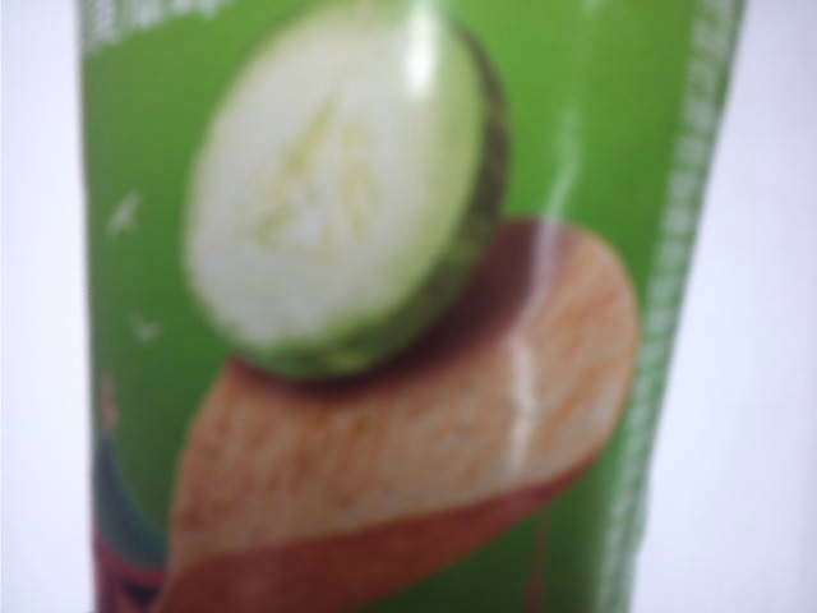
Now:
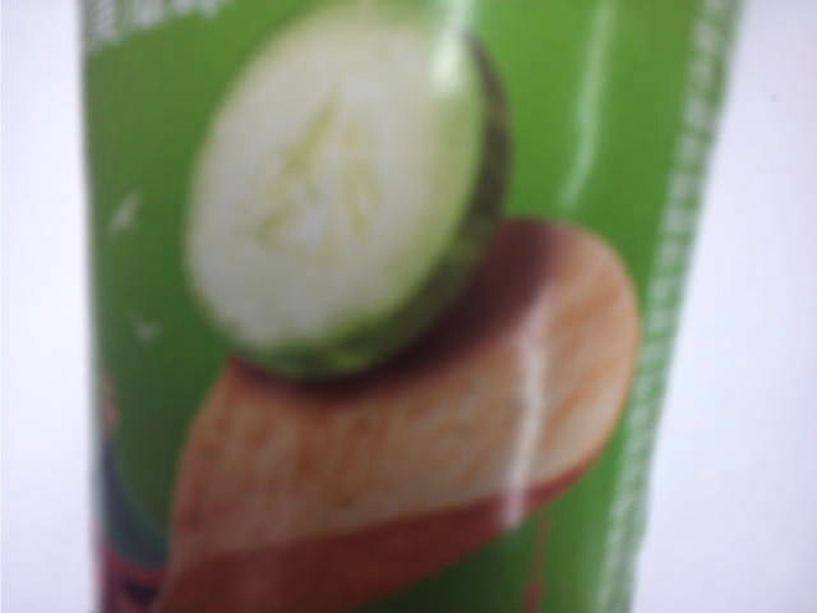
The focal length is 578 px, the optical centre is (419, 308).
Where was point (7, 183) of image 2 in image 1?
[30, 497]
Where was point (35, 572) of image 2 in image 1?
out of view
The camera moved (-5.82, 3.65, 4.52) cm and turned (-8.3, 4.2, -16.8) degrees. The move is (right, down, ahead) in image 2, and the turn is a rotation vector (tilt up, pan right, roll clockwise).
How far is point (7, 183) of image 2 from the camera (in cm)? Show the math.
Same point in image 1: (30, 497)
Lens distortion: small
With the camera's turn undone = (30, 497) rotated by (8.3, -4.2, 16.8) degrees = (-53, 288)
Parallax in y = 288 - 183 = 105 px
Pixels from centre = 288 - 308 = -20 px
Depth = (focal length * move down - pixels from centre * move ahead) / parallax = (578 * 3.65 - (-20) * 4.52) / 105 = (2109.7 - (-90.4)) / 105 = 2200.1 / 105 = 21.0 cm
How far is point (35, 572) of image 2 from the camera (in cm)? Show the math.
Same point in image 1: out of view, so can't triangulate
Depth ≈ 23.0 cm
